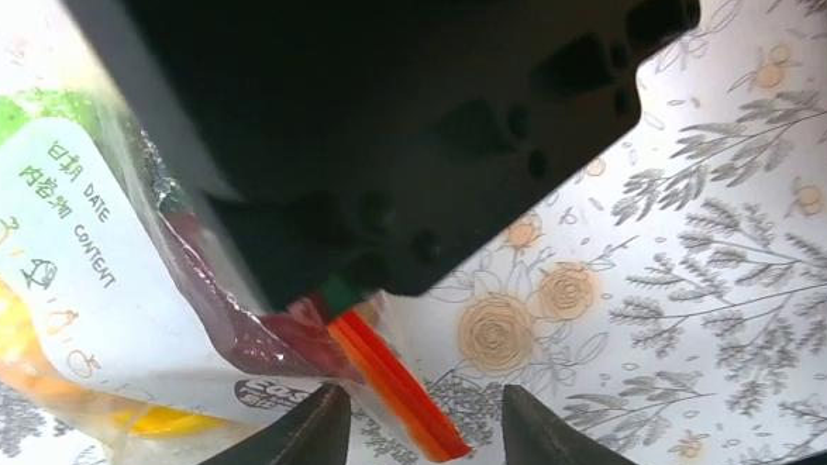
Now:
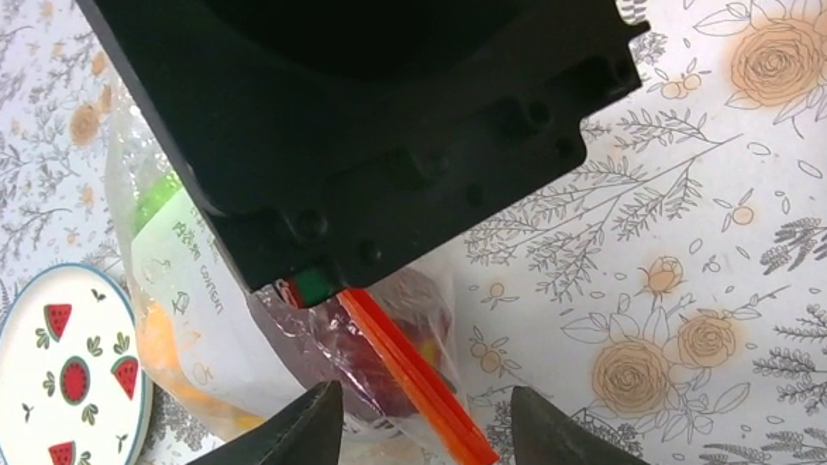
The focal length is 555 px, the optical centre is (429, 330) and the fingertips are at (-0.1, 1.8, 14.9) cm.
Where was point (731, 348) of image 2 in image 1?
[589, 299]
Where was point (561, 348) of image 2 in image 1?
[427, 309]
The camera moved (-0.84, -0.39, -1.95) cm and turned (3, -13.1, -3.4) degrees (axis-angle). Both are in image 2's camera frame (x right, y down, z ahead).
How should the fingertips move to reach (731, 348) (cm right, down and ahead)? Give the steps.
In image 1: (589, 299)
Lens distortion: small
Corrected for the turn = (589, 299) rotated by (-3, 13.1, 3.4) degrees = (739, 341)
Disparity in x = 739 − 731 = 8 px, too small to triangulate
Depth ≈ 27.3 cm
Right of the camera = (x − centre x) × depth ÷ focal length = (731 − 429) × 27.3 ÷ 555 = 14.9 cm
Down from the camera = (y − centre y) × depth ÷ focal length = (348 − 330) × 27.3 ÷ 555 = 0.9 cm
Offset = (right, down, depth) − fingertips = (14.9, 0.9, 27.3) − (-0.1, 1.8, 14.9) = (15.0, -0.9, 12.4) cm
Would closing now pinch that exact spot? no
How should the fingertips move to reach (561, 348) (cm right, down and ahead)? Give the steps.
In image 1: (427, 309)
Lens distortion: small
Corrected for the turn = (427, 309) rotated by (-3, 13.1, 3.4) degrees = (556, 342)
Disparity in y = 342 − 348 = -6 px, too small to triangulate
Depth ≈ 30.8 cm
Right of the camera = (x − centre x) × depth ÷ focal length = (561 − 429) × 30.8 ÷ 555 = 7.3 cm
Down from the camera = (y − centre y) × depth ÷ focal length = (348 − 330) × 30.8 ÷ 555 = 1.0 cm
Offset = (right, down, depth) − fingertips = (7.3, 1.0, 30.8) − (-0.1, 1.8, 14.9) = (7.4, -0.8, 15.9) cm
Would closing now pinch that exact spot? no
